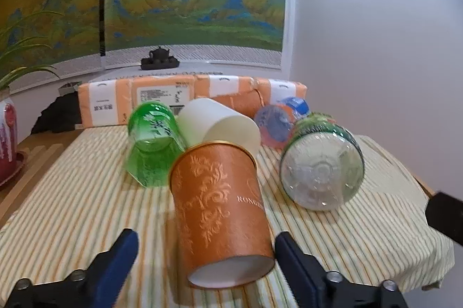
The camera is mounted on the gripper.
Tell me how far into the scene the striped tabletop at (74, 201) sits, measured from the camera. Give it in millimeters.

194 millimeters

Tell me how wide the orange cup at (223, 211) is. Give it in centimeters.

5.3 centimeters

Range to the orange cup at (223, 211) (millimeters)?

113 millimeters

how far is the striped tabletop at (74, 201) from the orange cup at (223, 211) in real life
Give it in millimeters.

170 millimeters

